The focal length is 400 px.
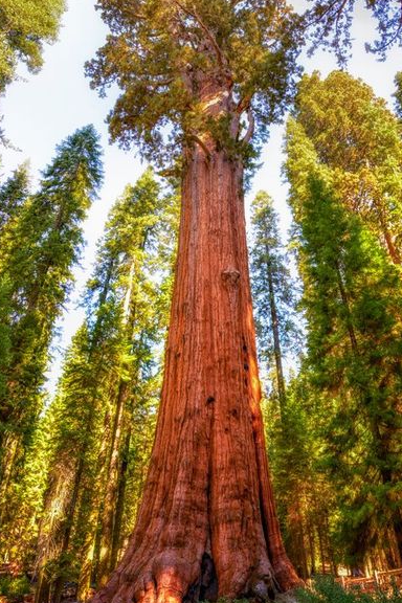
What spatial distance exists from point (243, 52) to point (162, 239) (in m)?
10.5

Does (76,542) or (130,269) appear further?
(130,269)

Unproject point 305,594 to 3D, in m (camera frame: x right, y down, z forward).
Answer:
(1.07, 2.99, 4.20)

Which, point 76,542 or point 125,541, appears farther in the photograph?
point 125,541

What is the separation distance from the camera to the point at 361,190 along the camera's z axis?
692 inches

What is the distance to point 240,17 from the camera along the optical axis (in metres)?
10.5

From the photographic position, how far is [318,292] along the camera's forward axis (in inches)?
458

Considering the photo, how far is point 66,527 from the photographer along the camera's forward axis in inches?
542

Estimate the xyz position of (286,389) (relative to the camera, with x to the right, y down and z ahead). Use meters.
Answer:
(4.36, 4.47, 20.43)

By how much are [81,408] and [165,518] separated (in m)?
9.09

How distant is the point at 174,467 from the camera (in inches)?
264

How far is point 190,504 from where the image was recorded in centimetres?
629

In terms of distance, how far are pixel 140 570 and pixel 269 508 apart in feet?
7.17

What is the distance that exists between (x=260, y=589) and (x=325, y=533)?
634 inches

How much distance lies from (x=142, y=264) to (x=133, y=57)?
8.97 m

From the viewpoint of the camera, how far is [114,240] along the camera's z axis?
1952 centimetres

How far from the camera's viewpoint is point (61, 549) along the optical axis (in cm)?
1396

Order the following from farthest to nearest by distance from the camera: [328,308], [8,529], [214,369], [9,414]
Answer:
[8,529] > [9,414] > [328,308] > [214,369]

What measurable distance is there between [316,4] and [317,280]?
689 centimetres

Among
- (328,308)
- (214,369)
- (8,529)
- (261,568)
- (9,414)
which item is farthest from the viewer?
(8,529)

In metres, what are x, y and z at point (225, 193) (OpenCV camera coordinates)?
(0.59, -2.58, 9.38)

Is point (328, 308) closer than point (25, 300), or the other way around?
point (328, 308)

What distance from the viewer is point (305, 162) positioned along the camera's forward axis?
63.9 feet
